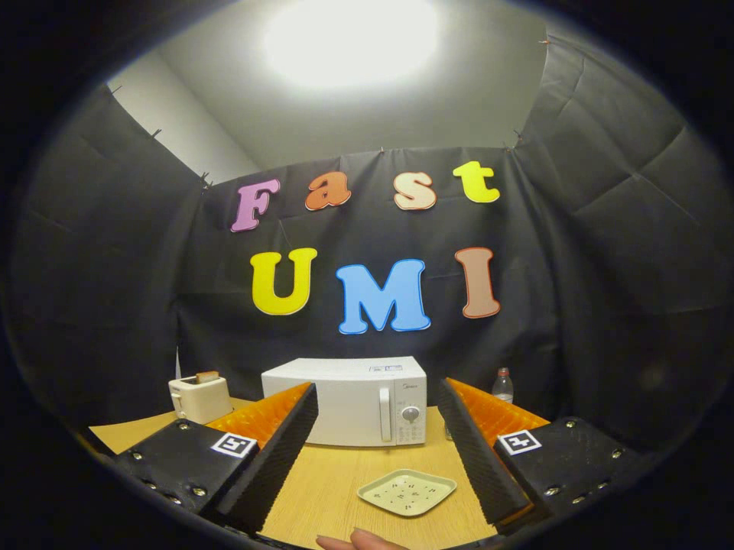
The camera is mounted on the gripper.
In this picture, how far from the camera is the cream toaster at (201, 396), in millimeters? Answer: 548mm
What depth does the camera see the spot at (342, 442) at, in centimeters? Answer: 47.9cm
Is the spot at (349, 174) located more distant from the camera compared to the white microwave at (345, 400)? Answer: Yes
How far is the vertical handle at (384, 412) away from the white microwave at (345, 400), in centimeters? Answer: 9.4cm
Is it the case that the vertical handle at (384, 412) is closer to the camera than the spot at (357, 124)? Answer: Yes
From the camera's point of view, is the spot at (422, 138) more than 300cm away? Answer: No
